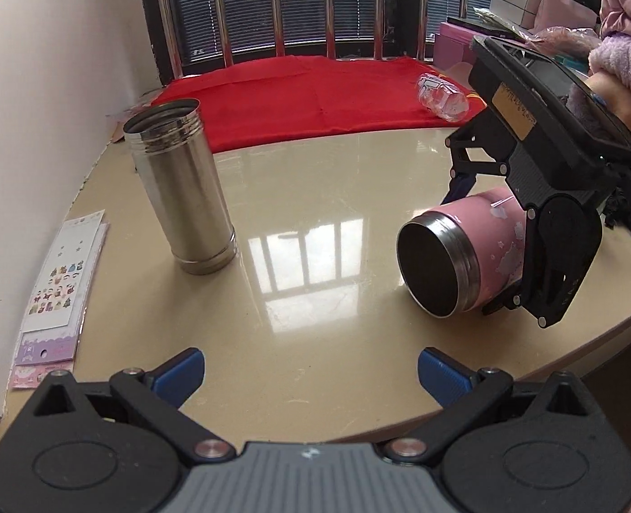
Prompt: How far does the camera sit from the spot at <358, 21>? Report lengths in cm. Return JSON.
Response: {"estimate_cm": 75.3}

Prompt: How far does the camera sit from the spot at <201, 423>? Report lengths in cm. Return JSON.
Response: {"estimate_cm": 20.4}

Prompt: How far does the camera sit from the spot at <536, 189>? Report lengths in cm. Return JSON.
Response: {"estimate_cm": 16.2}

Prompt: How far does the camera sit from the spot at <448, 238>? Report lengths in cm. Return JSON.
Response: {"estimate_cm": 19.6}

Prompt: How far does the camera sit from the spot at <391, 59>? Report lengths in cm. Return JSON.
Response: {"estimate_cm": 79.3}

Prompt: How far does the camera sit from the spot at <139, 56>? Report lengths in cm. Return JSON.
Response: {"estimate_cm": 69.3}

